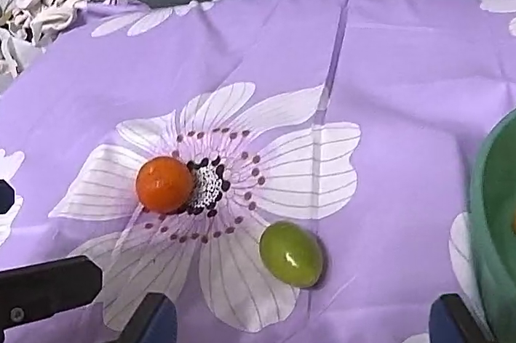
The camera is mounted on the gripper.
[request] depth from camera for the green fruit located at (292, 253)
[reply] 9.8 in
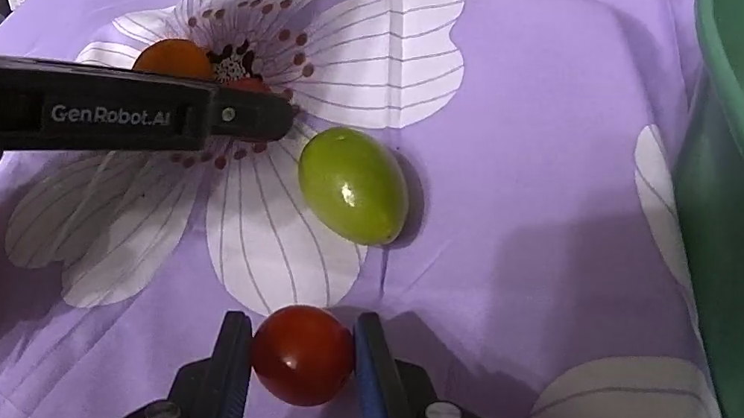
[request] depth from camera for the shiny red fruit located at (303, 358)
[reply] 4.3 in
